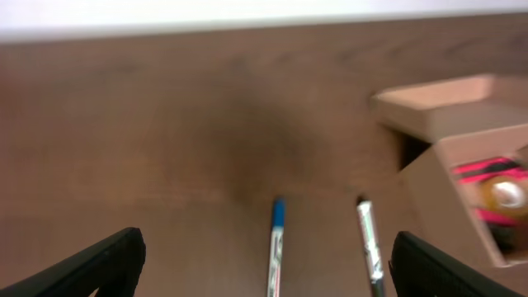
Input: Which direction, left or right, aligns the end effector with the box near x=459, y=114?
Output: right
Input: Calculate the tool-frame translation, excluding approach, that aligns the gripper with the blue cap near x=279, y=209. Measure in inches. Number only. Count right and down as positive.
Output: [0.7, 6.5]
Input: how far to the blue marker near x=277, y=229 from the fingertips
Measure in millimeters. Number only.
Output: 270
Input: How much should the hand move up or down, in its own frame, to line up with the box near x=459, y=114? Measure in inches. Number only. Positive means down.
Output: 2.1
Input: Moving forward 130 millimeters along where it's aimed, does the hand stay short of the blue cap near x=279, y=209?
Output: Yes
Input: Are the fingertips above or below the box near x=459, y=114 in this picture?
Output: Below
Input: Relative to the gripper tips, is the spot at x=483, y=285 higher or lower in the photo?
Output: Lower
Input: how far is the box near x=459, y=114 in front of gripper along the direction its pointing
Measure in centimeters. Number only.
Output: 30.0
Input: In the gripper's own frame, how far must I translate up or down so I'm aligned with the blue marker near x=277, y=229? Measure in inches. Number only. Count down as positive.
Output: 7.1
